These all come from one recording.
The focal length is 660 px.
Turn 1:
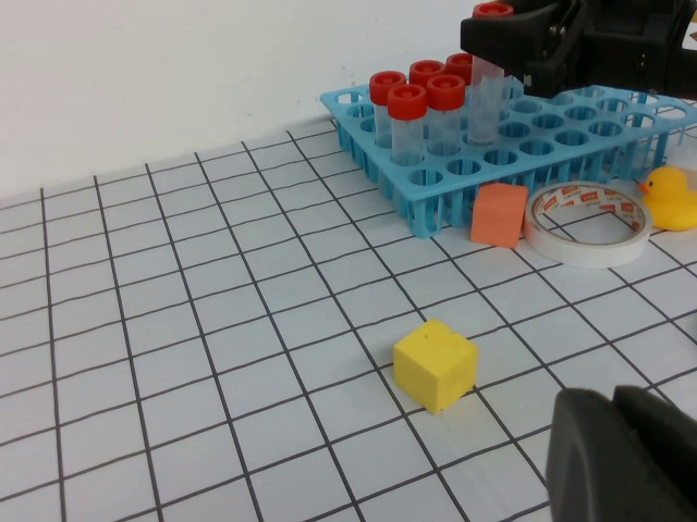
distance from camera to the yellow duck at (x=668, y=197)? 50.9 centimeters
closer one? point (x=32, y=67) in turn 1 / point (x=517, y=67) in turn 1 Point (x=517, y=67) in turn 1
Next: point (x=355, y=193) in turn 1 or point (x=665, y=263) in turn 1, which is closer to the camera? Point (x=665, y=263) in turn 1
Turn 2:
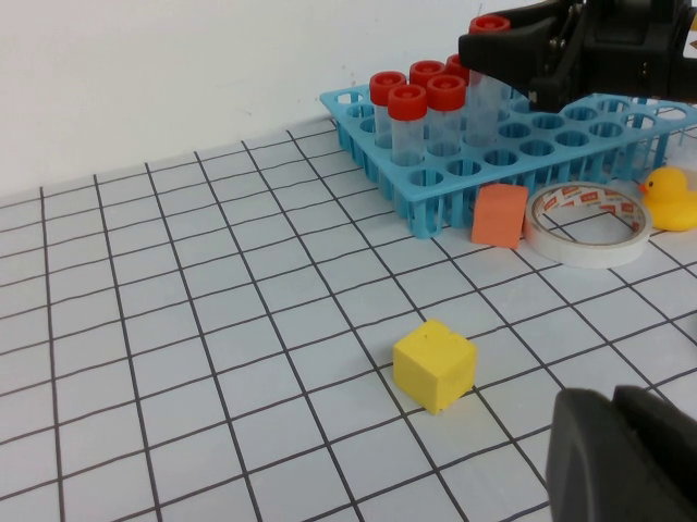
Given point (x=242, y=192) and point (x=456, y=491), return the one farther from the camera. Point (x=242, y=192)
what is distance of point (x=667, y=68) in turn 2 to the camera 38.8 centimeters
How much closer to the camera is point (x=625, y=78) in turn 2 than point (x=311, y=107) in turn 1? 29.0 centimeters
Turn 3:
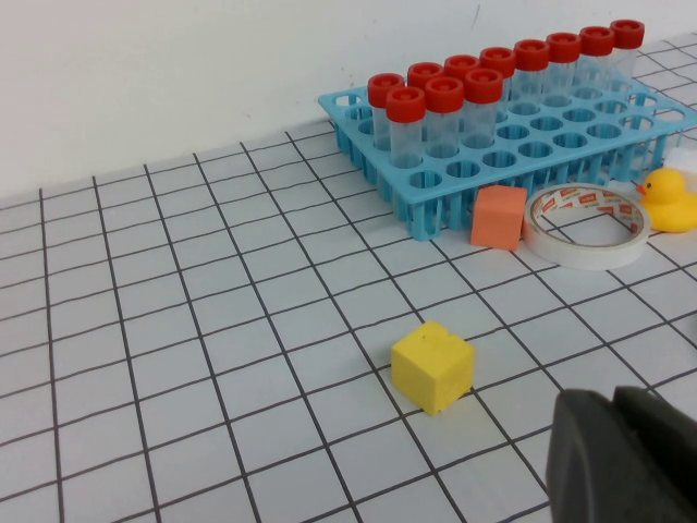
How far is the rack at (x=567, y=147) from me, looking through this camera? 56.1 centimeters
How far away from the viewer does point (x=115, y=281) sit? 50.6 centimeters
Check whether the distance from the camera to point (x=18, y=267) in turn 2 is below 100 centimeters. Yes
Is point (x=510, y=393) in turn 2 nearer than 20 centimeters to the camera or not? No
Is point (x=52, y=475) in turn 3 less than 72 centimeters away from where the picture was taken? Yes
